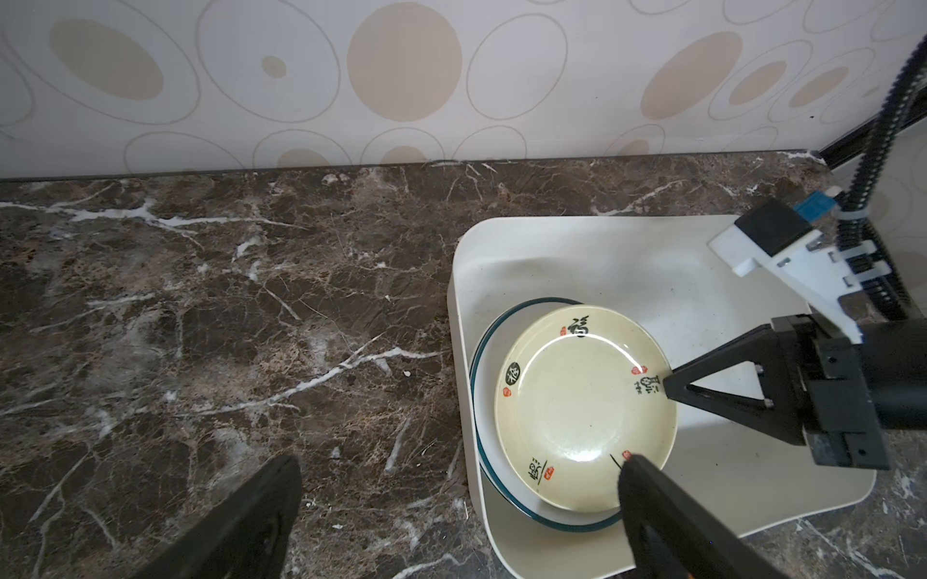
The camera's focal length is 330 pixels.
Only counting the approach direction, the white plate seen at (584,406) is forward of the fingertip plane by 14.3 cm.
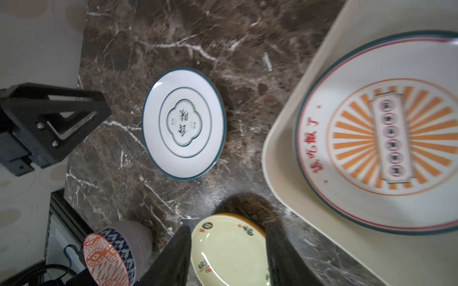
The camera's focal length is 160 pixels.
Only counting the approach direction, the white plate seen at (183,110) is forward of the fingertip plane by 21.7 cm.
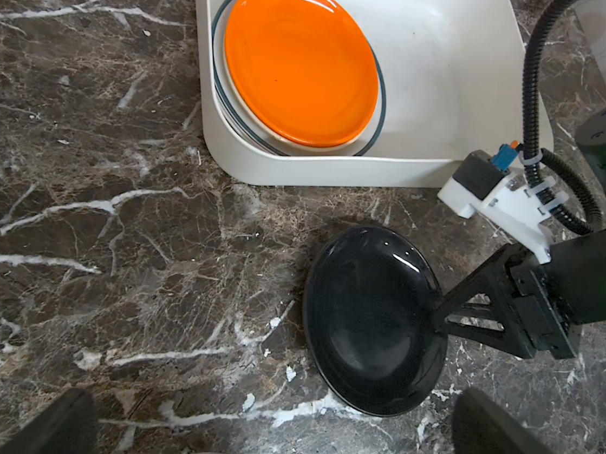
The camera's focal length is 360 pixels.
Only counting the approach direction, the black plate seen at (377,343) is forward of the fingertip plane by 17.5 cm.
